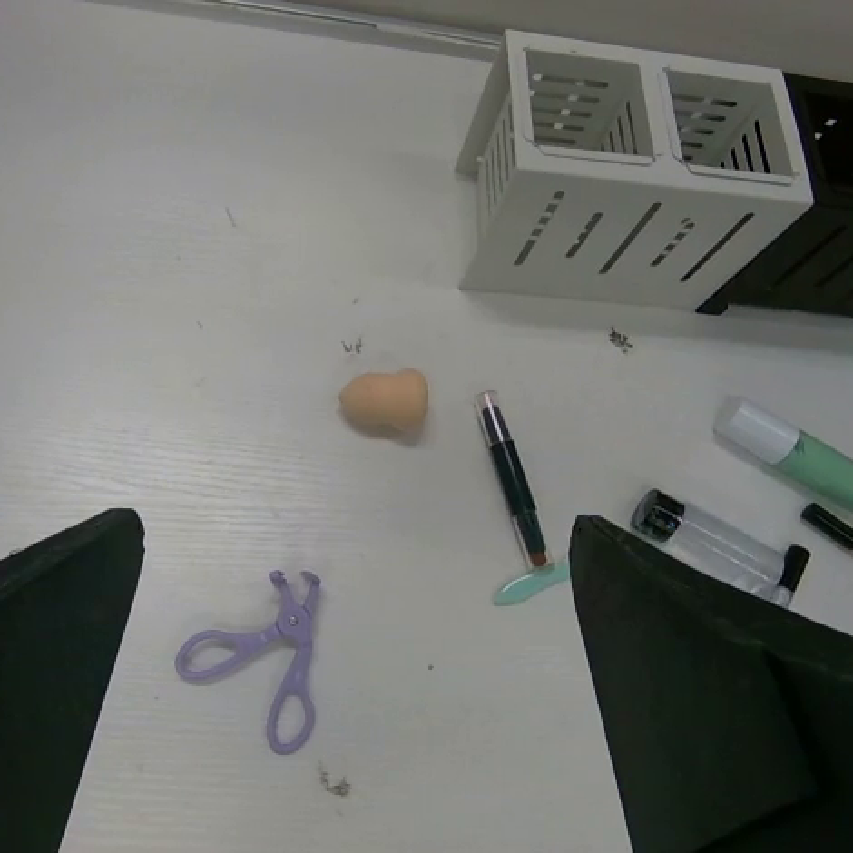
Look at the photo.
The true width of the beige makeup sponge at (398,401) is 3 centimetres.
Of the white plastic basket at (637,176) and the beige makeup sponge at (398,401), the white plastic basket is taller.
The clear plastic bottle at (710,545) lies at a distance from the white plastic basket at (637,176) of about 23 centimetres.
